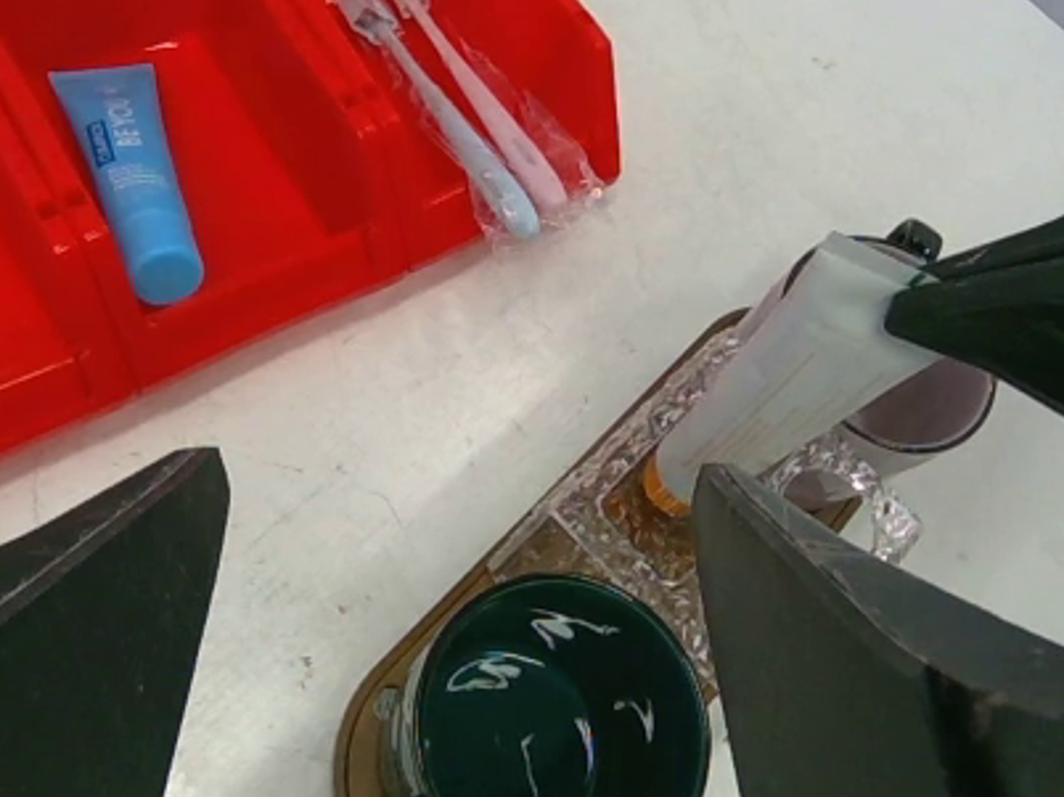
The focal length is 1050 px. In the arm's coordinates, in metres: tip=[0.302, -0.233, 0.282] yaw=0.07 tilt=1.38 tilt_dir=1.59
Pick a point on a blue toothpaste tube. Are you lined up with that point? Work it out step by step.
Blue toothpaste tube: pixel (109, 104)
Spot straight below the gripper: (291, 741)
Offset right in the image ~ -0.105 m
Offset up in the image ~ 0.237 m
Image right, in the arm's axes = (cos(yaw), sin(yaw)) = (cos(0.07), sin(0.07)) = (0.998, 0.070)
Image up, in the arm's axes = (-sin(yaw), cos(yaw)) = (-0.070, 0.998)
Move = offset right * image right + offset up * image up = -0.105 * (0.998, 0.070) + 0.237 * (-0.070, 0.998) = (-0.121, 0.229) m
Goal = tip + move = (0.302, -0.233) + (-0.121, 0.229) = (0.181, -0.004) m
Distance to move = sqrt((-0.121)**2 + 0.229**2) = 0.259 m
Lined up (within 0.02 m)? 0.259 >= 0.02, so no
